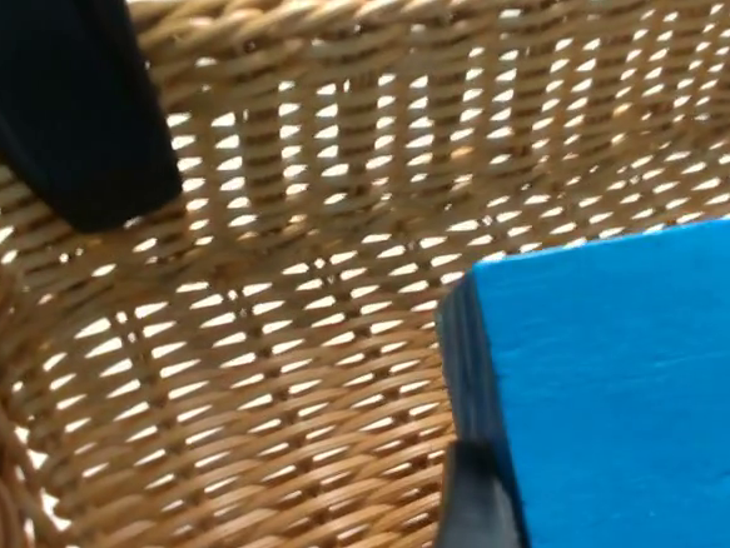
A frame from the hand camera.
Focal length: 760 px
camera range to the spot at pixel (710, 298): 0.108 meters
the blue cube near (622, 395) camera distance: 0.104 meters
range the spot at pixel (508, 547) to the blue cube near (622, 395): 0.032 meters
